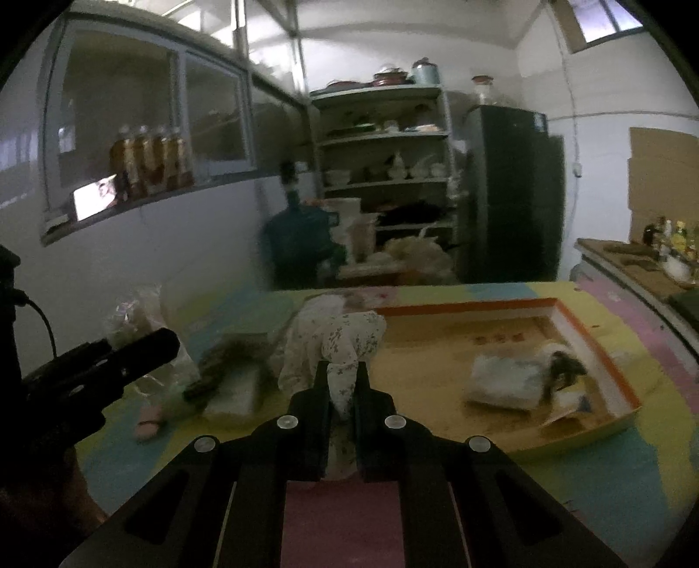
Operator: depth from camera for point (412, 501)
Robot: approximately 4.8 cm
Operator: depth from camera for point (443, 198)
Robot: approximately 192.2 cm
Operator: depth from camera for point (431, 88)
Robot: approximately 144.3 cm
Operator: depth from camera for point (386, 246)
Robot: approximately 162.5 cm
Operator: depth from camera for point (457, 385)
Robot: approximately 25.4 cm
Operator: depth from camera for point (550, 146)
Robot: approximately 124.7 cm
